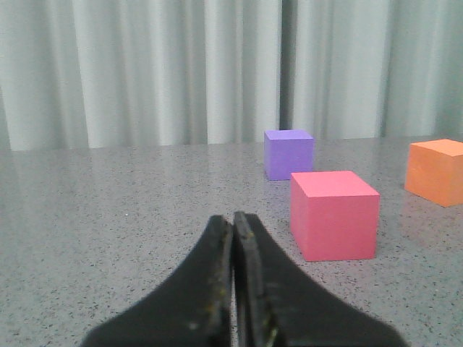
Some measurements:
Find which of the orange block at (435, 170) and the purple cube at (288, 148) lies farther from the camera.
The purple cube.

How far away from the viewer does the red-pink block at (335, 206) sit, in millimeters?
294 mm.

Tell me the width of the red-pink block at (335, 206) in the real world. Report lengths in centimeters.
8 cm.

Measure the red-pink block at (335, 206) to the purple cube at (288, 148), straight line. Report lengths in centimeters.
21 cm.

